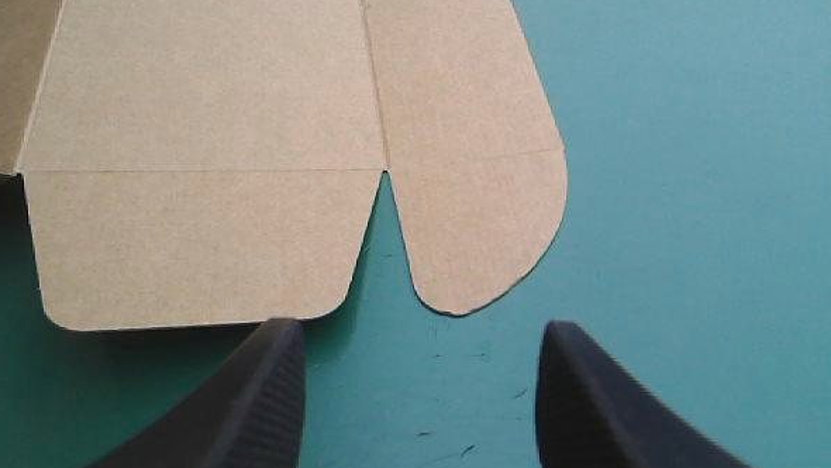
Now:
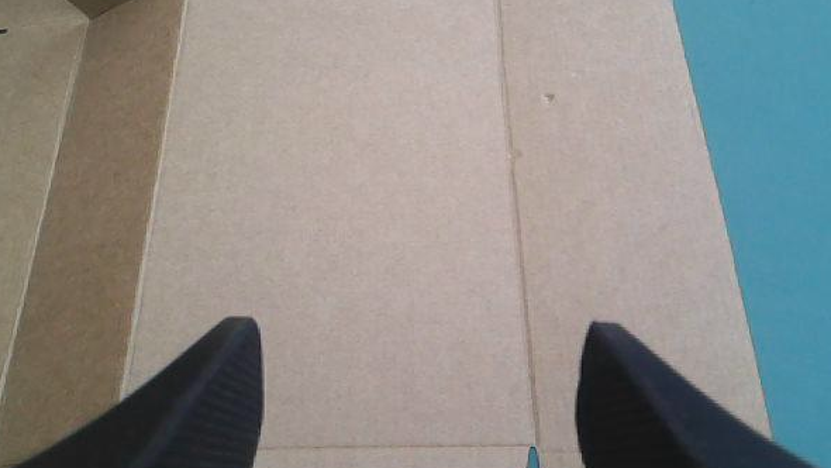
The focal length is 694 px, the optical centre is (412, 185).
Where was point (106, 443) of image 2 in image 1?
on the gripper
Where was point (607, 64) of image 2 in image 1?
out of view
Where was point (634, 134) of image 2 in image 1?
out of view
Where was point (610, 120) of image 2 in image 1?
out of view
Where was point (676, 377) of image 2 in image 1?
on the gripper
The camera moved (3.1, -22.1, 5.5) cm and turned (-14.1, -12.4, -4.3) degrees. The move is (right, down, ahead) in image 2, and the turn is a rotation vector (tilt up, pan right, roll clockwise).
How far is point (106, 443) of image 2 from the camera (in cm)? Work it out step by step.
In image 1: it moves with the camera, so can't triangulate
Depth ≈ 8.0 cm
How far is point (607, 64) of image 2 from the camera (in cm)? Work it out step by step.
In image 1: out of view, so can't triangulate
Depth ≈ 39.2 cm
